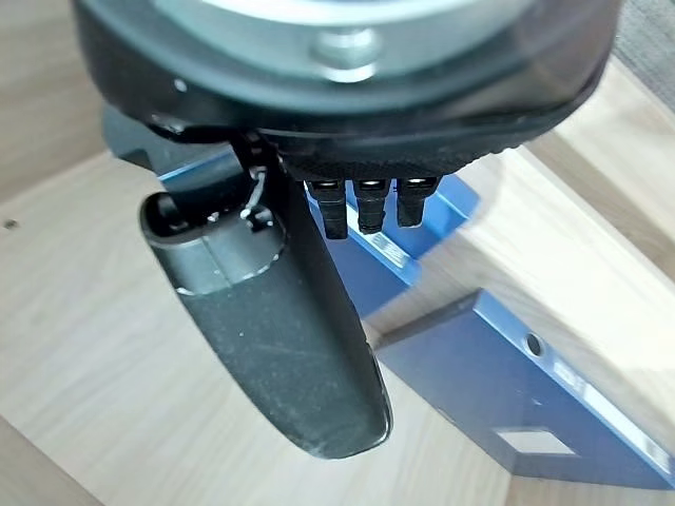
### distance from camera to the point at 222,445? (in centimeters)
37.8

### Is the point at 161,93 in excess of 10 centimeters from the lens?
nope

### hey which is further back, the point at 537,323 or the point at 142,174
point at 142,174

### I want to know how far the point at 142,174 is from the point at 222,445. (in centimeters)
39.2

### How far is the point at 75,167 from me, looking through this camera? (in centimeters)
44.3

